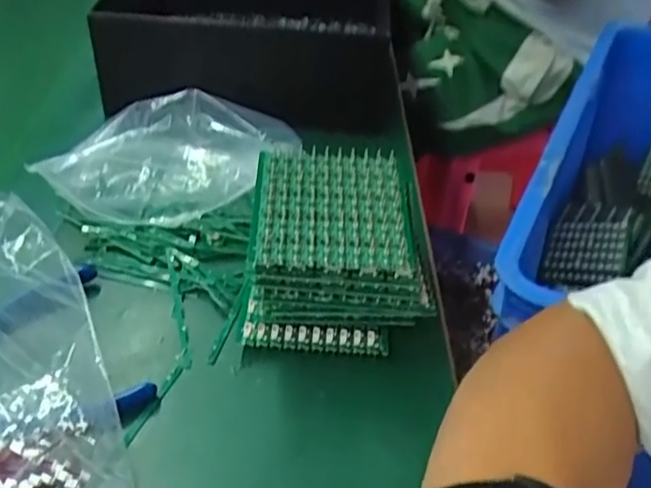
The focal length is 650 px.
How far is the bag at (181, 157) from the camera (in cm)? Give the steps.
Edges: (26, 168), (300, 142)
Actual size ≈ 18.4 cm
Apparent size = √((300 − 26)² + (168 − 142)²) = 275 px
Distance = focal length × actual size ÷ apparent size = 650 × 18.4 ÷ 275 = 43.5 cm
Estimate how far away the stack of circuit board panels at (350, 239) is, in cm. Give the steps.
Edges: (340, 147), (338, 353)
Actual size ≈ 11.7 cm
Apparent size = √((340 − 338)² + (353 − 147)²) = 206 px
Distance = focal length × actual size ÷ apparent size = 650 × 11.7 ÷ 206 = 36.9 cm
